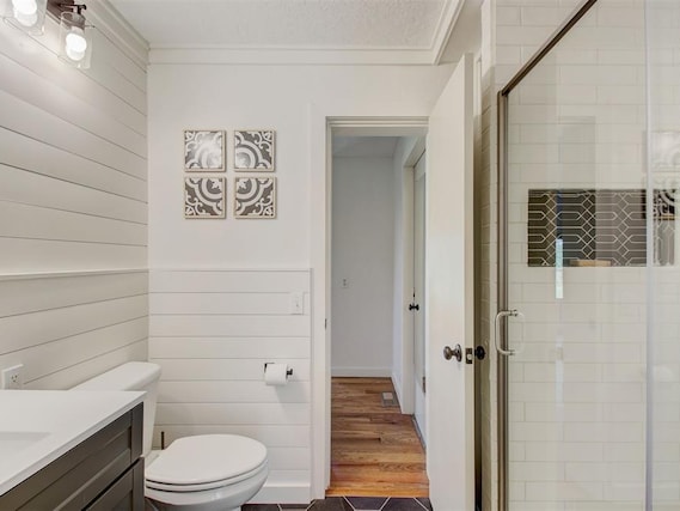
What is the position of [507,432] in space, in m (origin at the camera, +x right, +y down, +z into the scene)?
(0.63, 0.67, 1.44)

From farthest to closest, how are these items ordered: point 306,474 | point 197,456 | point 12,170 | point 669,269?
point 306,474 → point 197,456 → point 12,170 → point 669,269

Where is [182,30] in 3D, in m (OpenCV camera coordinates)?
(-0.75, -1.07, 1.87)

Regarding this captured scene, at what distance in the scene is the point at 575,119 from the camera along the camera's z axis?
132 centimetres

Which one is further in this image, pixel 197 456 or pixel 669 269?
pixel 197 456

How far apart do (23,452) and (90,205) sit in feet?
3.42

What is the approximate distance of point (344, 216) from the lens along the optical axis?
3891 millimetres

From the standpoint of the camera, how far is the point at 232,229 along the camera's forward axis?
79.8 inches

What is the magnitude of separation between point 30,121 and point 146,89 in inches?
32.2

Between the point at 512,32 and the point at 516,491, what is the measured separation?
5.68ft

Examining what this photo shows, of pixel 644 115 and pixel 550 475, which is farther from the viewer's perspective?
pixel 550 475

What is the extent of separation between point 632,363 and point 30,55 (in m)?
2.18

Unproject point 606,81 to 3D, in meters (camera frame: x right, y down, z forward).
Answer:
(0.86, -0.56, 1.22)

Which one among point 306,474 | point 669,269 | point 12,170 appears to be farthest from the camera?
point 306,474

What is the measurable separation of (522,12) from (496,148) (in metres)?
0.51

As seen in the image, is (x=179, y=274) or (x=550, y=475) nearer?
(x=550, y=475)

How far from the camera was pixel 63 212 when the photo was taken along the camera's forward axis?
144 centimetres

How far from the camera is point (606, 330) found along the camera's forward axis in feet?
4.18

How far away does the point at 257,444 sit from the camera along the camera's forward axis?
1663 millimetres

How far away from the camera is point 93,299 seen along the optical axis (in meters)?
1.60

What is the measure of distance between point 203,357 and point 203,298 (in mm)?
302

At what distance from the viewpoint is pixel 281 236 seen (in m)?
2.02

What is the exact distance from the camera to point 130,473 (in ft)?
3.69
